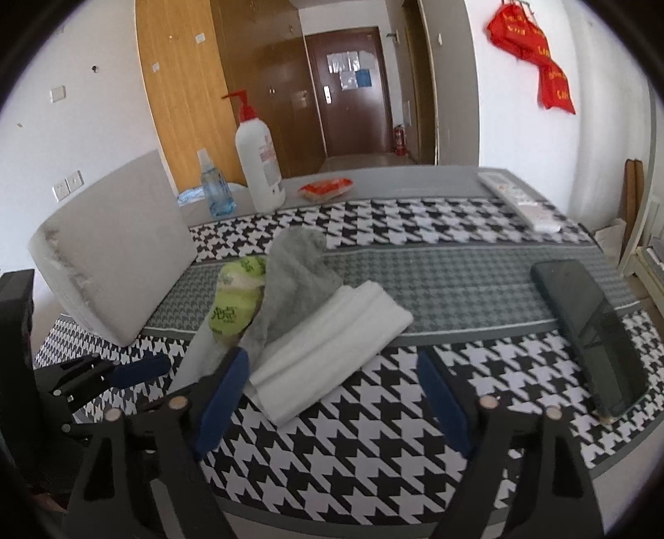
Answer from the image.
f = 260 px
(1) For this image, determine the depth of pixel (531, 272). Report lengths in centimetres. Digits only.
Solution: 18.2
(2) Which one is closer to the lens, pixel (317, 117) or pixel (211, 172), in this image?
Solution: pixel (211, 172)
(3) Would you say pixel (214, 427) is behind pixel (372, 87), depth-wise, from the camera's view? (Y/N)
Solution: N
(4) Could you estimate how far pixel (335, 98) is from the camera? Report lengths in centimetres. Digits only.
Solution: 288.8
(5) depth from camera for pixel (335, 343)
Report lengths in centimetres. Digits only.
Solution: 16.1
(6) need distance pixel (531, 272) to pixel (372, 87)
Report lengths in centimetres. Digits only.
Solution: 370.8
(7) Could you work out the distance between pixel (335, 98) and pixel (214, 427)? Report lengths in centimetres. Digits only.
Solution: 386.2
